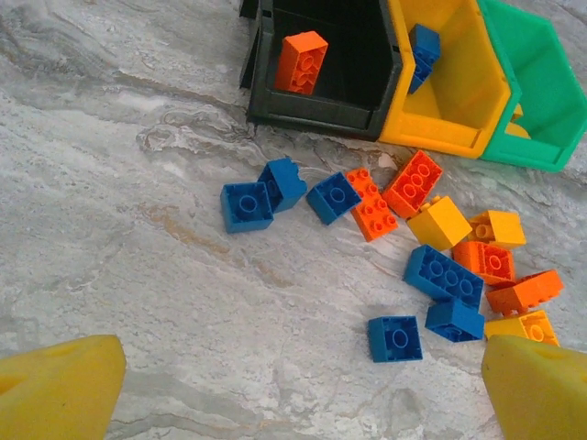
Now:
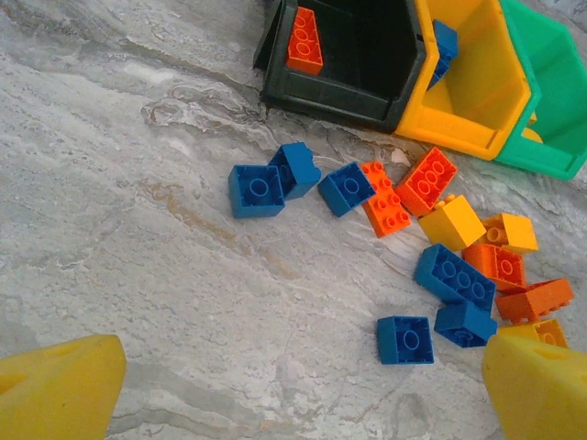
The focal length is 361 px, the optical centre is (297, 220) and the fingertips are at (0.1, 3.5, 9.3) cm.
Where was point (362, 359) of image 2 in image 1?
[355, 359]
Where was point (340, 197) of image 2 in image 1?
[327, 207]
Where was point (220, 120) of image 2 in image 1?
[210, 141]
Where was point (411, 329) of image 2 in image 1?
[400, 328]
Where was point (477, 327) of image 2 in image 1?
[465, 323]
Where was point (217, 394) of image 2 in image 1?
[219, 398]
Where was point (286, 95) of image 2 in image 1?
[270, 114]
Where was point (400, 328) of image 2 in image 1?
[389, 328]
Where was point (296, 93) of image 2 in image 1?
[280, 111]
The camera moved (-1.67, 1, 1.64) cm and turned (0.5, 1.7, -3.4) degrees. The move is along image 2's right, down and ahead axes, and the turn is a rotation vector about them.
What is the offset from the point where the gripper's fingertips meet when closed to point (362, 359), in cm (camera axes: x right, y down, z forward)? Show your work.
Match in image 1: (355, 359)
Lens distortion: small
Without the rotation = (355, 359) rotated by (-0.5, -1.7, 3.4) degrees = (336, 365)
Shift in x = 336 - 362 = -26 px
Pixels from centre = 336 - 297 = 39 px
Depth = (focal length * move right - pixels from centre * move ahead) / shift = (361 * (-1.67) - 39 * 1.64) / (-26) = (-602.87 - 63.96) / (-26) = -666.83 / (-26) = 25.6 cm
Right of the camera = (x - centre x) * depth / focal length = (362 - 297) * 25.6 / 361 = 4.6 cm
Down from the camera = (y - centre y) * depth / focal length = (359 - 220) * 25.6 / 361 = 9.9 cm
From the fingertips = (right, down, depth) - fingertips = (4.6, 9.9, 25.6) - (0.1, 3.5, 9.3) = (4.5, 6.4, 16.3) cm
Would closing now pinch that exact spot? no
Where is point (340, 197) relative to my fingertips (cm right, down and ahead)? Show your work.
Match in image 1: (327, 207)
Lens distortion: small
Without the rotation = (327, 207) rotated by (-0.5, -1.7, 3.4) degrees = (317, 212)
Shift in x = 317 - 340 = -23 px
Pixels from centre = 317 - 297 = 20 px
Depth = (focal length * move right - pixels from centre * move ahead) / shift = (361 * (-1.67) - 20 * 1.64) / (-23) = (-602.87 - 32.8) / (-23) = -635.67 / (-23) = 27.6 cm
Right of the camera = (x - centre x) * depth / focal length = (340 - 297) * 27.6 / 361 = 3.3 cm
Down from the camera = (y - centre y) * depth / focal length = (197 - 220) * 27.6 / 361 = -1.8 cm
From the fingertips = (right, down, depth) - fingertips = (3.3, -1.8, 27.6) - (0.1, 3.5, 9.3) = (3.2, -5.3, 18.3) cm
Would closing now pinch that exact spot? no
